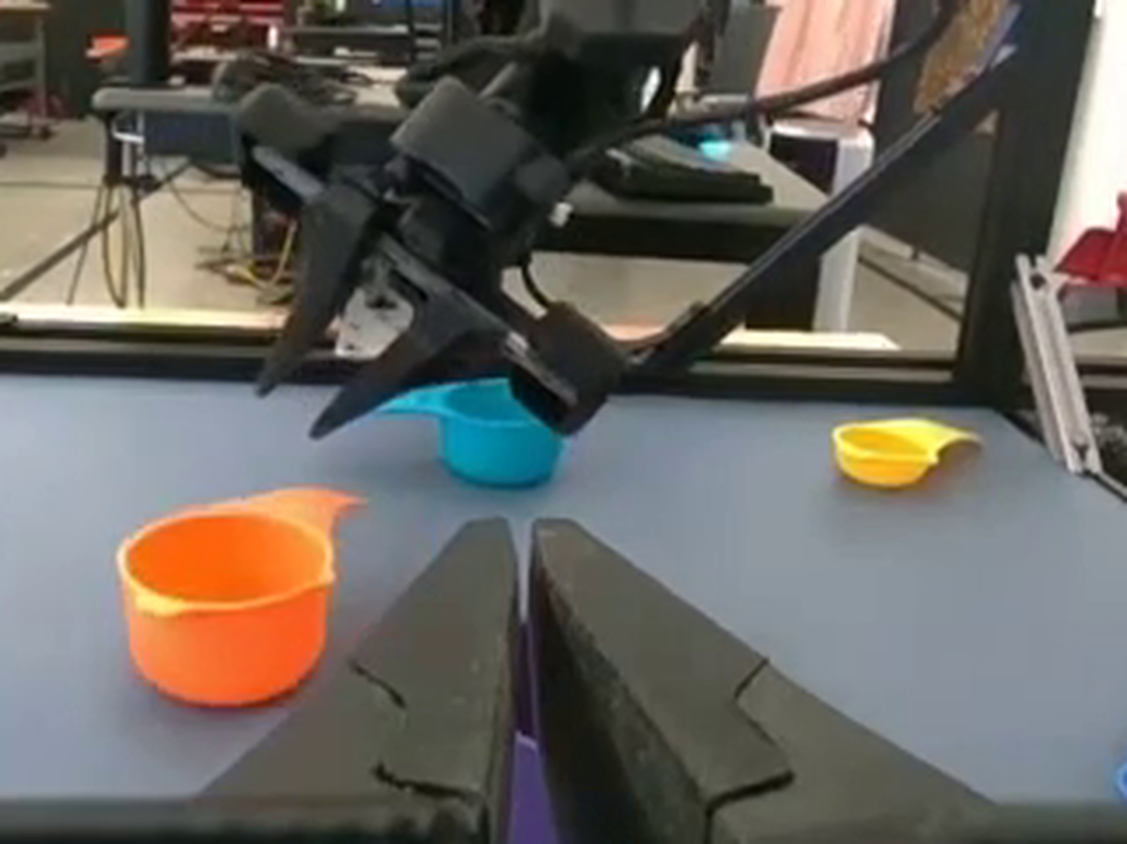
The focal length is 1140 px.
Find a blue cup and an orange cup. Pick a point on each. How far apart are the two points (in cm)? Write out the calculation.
Blue cup: at (498, 443), depth: about 60.4 cm
Orange cup: at (225, 569), depth: about 42.6 cm
Gap across the image: about 12.0 cm
Depth gap = 60.4 - 42.6 = 17.8 cm
Distance = sqrt(gap across the image^2 + depth gap^2) = sqrt(12.0^2 + 17.8^2) = 21.5 cm
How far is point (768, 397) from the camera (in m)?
0.770
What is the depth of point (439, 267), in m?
0.454
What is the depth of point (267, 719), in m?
0.392
